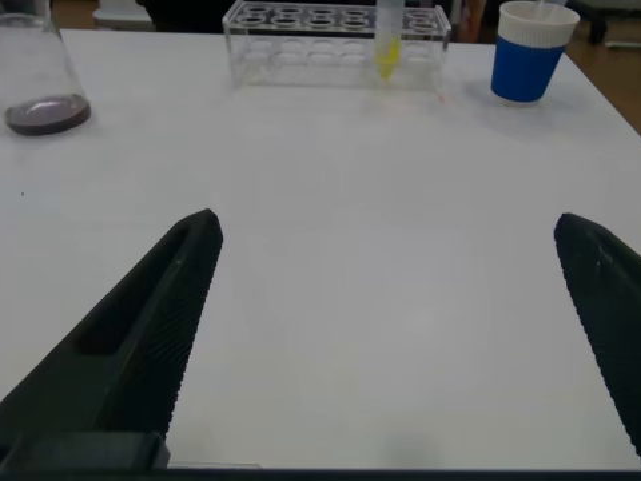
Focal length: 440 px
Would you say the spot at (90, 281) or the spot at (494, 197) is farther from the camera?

the spot at (494, 197)

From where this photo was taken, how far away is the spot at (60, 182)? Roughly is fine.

~38 centimetres

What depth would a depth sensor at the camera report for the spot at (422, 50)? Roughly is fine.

~56 centimetres

